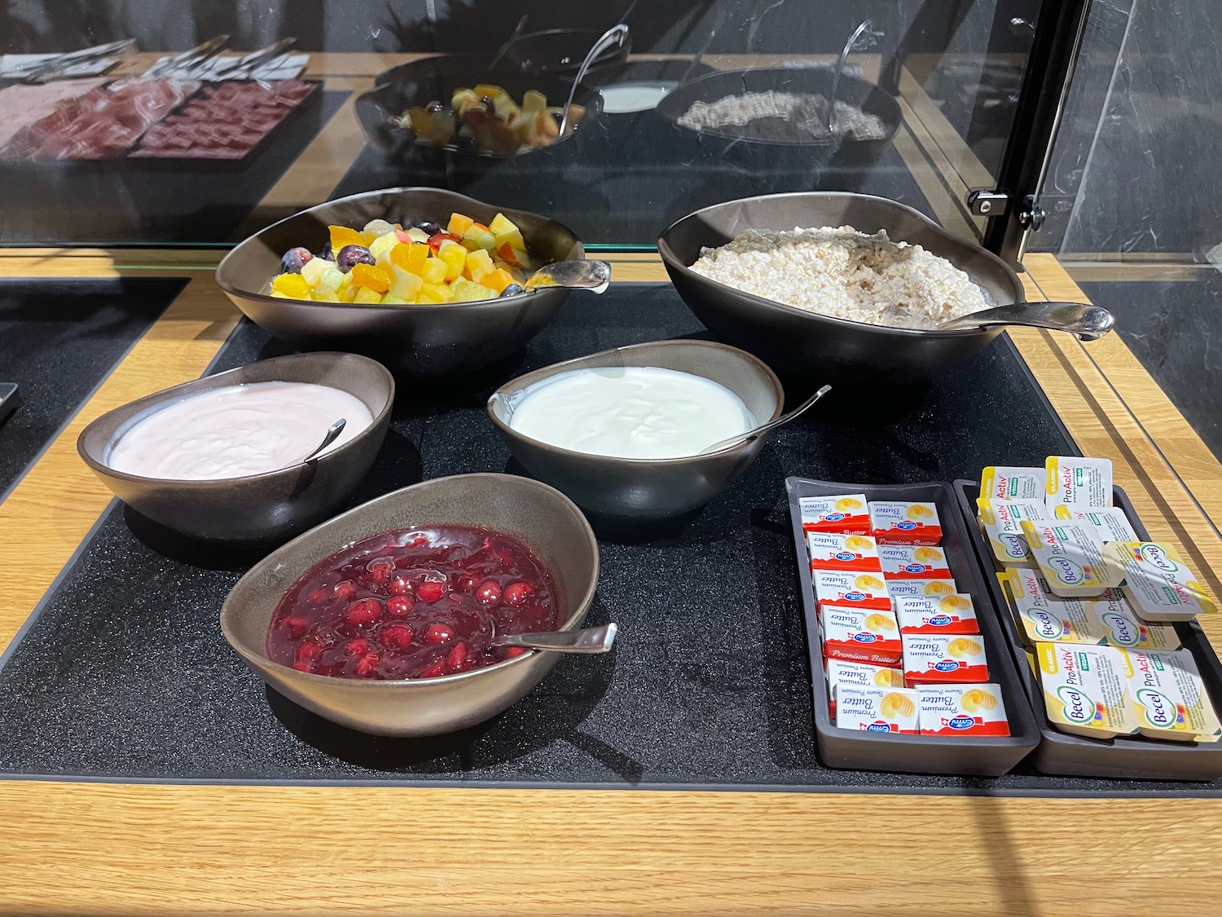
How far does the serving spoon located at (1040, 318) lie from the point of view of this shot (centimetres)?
approximately 82.8 centimetres

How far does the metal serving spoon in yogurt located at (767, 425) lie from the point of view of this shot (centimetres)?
approximately 78.7 centimetres

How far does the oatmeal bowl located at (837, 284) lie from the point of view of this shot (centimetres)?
approximately 96.5 centimetres

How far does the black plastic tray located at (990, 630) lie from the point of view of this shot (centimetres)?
approximately 72.2 centimetres

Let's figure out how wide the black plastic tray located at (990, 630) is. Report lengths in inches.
approximately 4.3 inches

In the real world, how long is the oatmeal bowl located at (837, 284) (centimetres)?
approximately 28.2 centimetres

